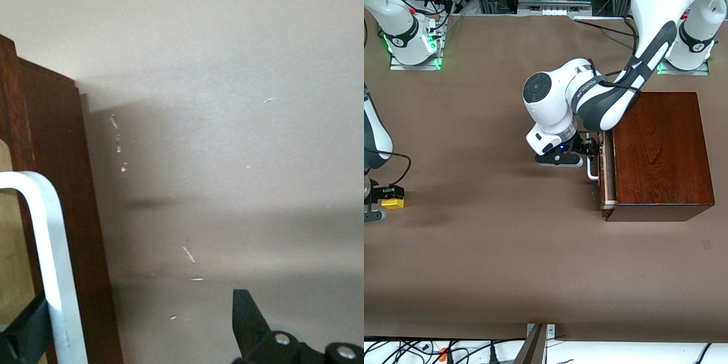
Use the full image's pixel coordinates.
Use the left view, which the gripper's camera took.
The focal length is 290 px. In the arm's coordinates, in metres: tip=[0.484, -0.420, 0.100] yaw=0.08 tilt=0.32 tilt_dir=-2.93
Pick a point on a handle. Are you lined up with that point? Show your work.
Handle: pixel (54, 257)
Spot straight below the gripper: (191, 238)
Gap right in the picture ≈ -0.027 m
Gap up in the picture ≈ 0.034 m, ignoring height (the point only appears below the landing spot because of the viewpoint)
Picture right, in the arm's axes = (cos(yaw), sin(yaw)) = (cos(0.08), sin(0.08)) = (0.997, 0.080)
Picture up, in the arm's axes = (-sin(yaw), cos(yaw)) = (-0.080, 0.997)
Move = gap right * picture right + gap up * picture up = -0.027 * (0.997, 0.080) + 0.034 * (-0.080, 0.997) = (-0.030, 0.032) m
New position = tip + move = (0.484, -0.420) + (-0.030, 0.032) = (0.454, -0.388) m
Distance to move = sqrt((-0.030)^2 + 0.032^2) = 0.044 m
Lined up (within 0.02 m)? 0.044 >= 0.02, so no
